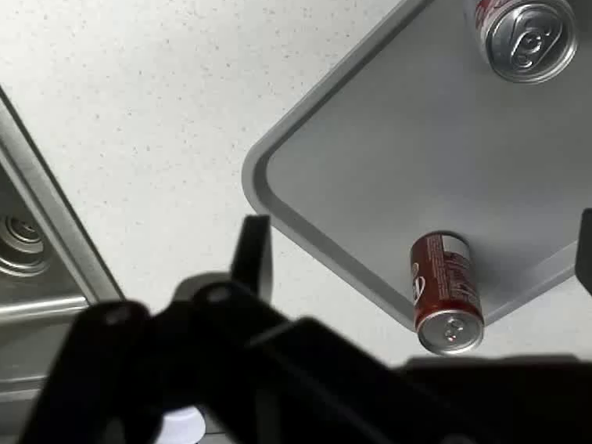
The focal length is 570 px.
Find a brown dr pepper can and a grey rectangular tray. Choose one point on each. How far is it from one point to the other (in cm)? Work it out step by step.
Brown dr pepper can: at (446, 302), depth ≈ 49.4 cm
Grey rectangular tray: at (422, 147), depth ≈ 50.0 cm
Gap across the image ≈ 13.5 cm
Depth gap = 50.0 − 49.4 = 0.6 cm
Total distance = √(gap across the image² + depth gap²) = √(13.5² + 0.6²) = 13.5 cm
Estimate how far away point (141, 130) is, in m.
0.523
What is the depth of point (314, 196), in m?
0.538
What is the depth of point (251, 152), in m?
0.514
